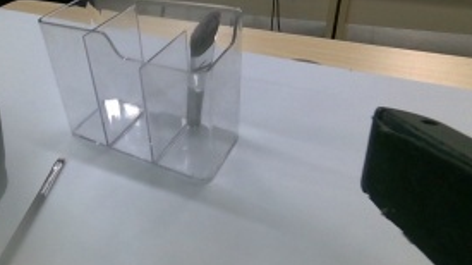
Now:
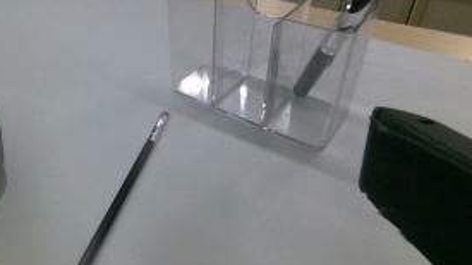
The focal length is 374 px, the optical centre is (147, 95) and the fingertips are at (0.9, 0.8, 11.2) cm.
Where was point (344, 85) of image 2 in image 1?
[221, 116]
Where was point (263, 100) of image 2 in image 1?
[149, 139]
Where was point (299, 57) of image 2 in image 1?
[179, 93]
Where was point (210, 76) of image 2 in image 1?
[100, 118]
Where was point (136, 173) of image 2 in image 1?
[25, 228]
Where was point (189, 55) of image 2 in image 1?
[78, 100]
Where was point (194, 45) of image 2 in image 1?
[79, 90]
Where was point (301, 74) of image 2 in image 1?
[186, 109]
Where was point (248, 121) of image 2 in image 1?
[140, 159]
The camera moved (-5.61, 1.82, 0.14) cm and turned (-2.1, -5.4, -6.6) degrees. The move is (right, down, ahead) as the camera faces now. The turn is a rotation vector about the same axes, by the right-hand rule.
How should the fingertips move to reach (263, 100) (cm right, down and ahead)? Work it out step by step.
Same point in image 1: (149, 139)
Lens distortion: small
Without the rotation = (149, 139) rotated by (2.1, 5.4, 6.6) degrees = (180, 127)
Shift in x = 180 - 263 = -83 px
Pixels from centre = 180 - 147 = 33 px
Depth = (focal length · move right - pixels from centre · move ahead) / shift = (374 · (-5.61) - 33 · 0.14) / (-83) = (-2098.14 - 4.62) / (-83) = -2102.76 / (-83) = 25.3 cm
Right of the camera = (x - centre x) · depth / focal length = (263 - 147) · 25.3 / 374 = 7.8 cm
Down from the camera = (y - centre y) · depth / focal length = (100 - 95) · 25.3 / 374 = 0.3 cm
Offset = (right, down, depth) - fingertips = (7.8, 0.3, 25.3) - (0.9, 0.8, 11.2) = (6.9, -0.5, 14.1) cm
Is that point where the fingertips would close? no
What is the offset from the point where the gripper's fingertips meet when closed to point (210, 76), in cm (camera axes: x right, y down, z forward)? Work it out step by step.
Same point in image 1: (100, 118)
Lens distortion: small
Without the rotation = (100, 118) rotated by (2.1, 5.4, 6.6) degrees = (134, 101)
Shift in x = 134 - 210 = -76 px
Pixels from centre = 134 - 147 = -13 px
Depth = (focal length · move right - pixels from centre · move ahead) / shift = (374 · (-5.61) - (-13) · 0.14) / (-76) = (-2098.14 - (-1.82)) / (-76) = -2096.32 / (-76) = 27.6 cm
Right of the camera = (x - centre x) · depth / focal length = (210 - 147) · 27.6 / 374 = 4.6 cm
Down from the camera = (y - centre y) · depth / focal length = (76 - 95) · 27.6 / 374 = -1.4 cm
Offset = (right, down, depth) - fingertips = (4.6, -1.4, 27.6) - (0.9, 0.8, 11.2) = (3.7, -2.2, 16.4) cm
Is that point where the fingertips would close? no
